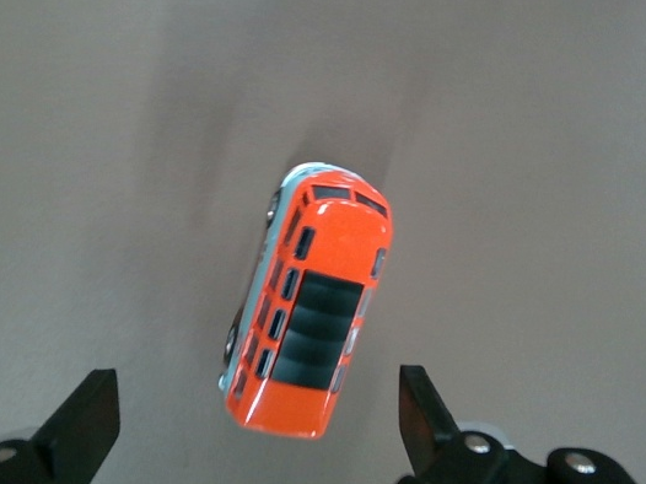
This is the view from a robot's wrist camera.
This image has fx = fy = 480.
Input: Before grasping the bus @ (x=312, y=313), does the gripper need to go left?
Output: no
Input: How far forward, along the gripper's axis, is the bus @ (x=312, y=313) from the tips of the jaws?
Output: 3.2 cm
